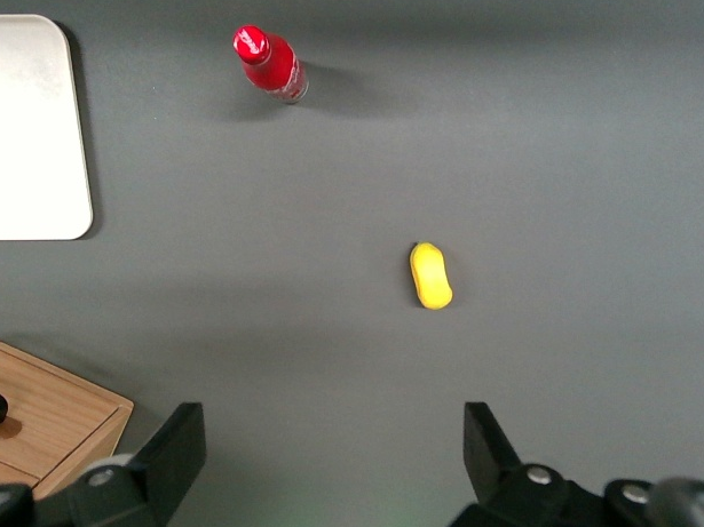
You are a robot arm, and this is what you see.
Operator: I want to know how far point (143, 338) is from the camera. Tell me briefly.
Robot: 61.3 cm from the camera.
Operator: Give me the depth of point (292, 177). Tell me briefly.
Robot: It's about 56.0 cm away.
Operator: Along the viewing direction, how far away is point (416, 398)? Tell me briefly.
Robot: Roughly 62.9 cm from the viewpoint.
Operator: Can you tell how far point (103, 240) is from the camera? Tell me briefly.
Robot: Looks like 58.2 cm.
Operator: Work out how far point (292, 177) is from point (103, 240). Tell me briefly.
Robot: They're about 26.6 cm apart.
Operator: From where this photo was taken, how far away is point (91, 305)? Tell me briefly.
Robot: Looks like 60.3 cm.
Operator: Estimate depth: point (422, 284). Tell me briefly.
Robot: The camera is 53.9 cm from point (422, 284).
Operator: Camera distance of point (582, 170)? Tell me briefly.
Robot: The camera is 55.3 cm from point (582, 170).
